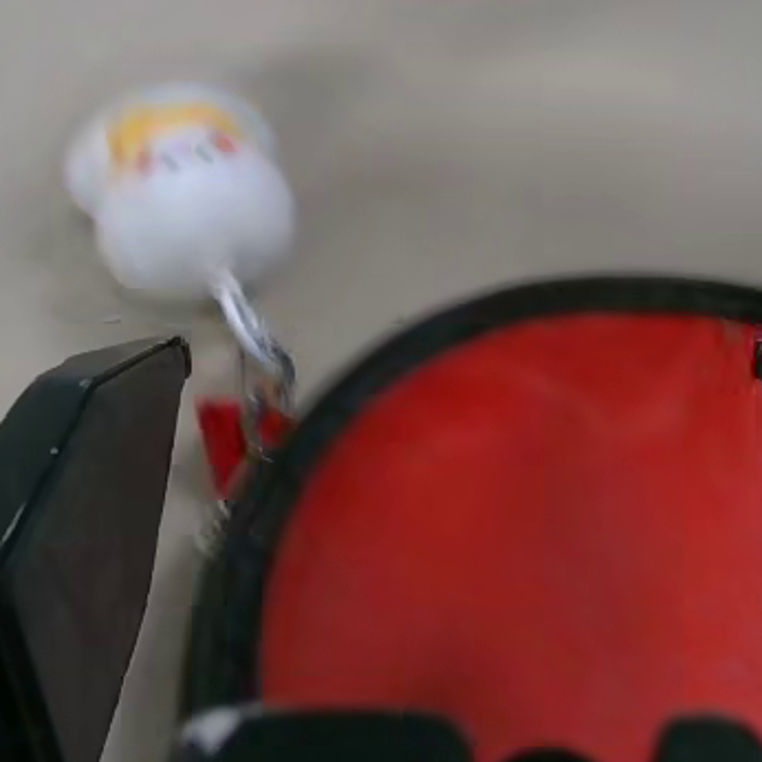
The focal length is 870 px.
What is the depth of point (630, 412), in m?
0.17
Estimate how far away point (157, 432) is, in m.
0.09
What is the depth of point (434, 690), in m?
0.14
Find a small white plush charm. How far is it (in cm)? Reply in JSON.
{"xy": [175, 177], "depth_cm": 20.1}
